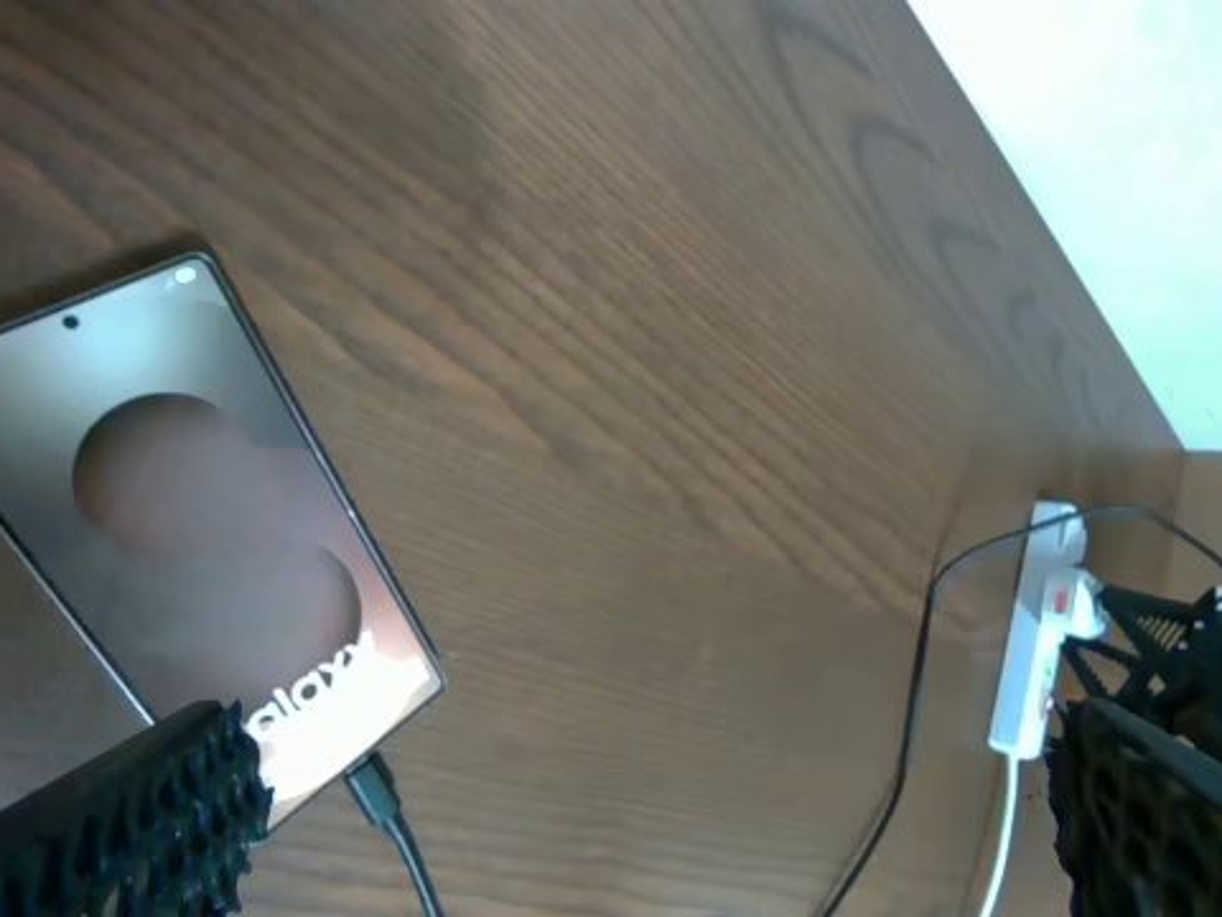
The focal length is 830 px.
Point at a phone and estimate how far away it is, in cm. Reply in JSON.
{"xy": [110, 416], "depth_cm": 21.4}
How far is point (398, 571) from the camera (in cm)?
28.5
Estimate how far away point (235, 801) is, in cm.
8.5
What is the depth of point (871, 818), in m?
0.53
